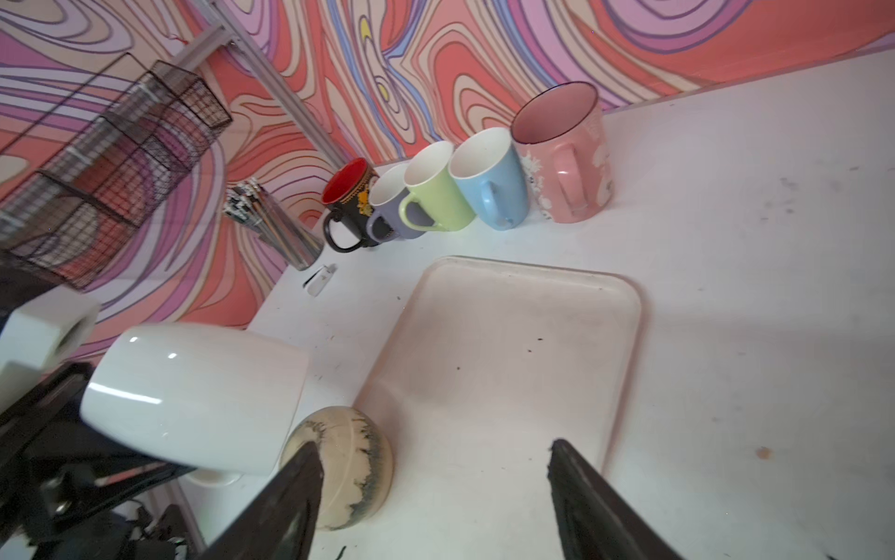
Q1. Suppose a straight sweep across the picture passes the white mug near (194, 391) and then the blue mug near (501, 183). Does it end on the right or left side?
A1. Right

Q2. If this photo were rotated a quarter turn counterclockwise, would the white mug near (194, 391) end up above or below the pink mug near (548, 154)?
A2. Below

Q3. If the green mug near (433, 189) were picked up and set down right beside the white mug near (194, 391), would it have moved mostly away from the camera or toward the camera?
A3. Toward the camera

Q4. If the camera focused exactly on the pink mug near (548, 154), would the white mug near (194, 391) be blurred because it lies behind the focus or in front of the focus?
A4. In front of the focus

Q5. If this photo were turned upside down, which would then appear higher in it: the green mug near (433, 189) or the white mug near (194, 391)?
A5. The white mug

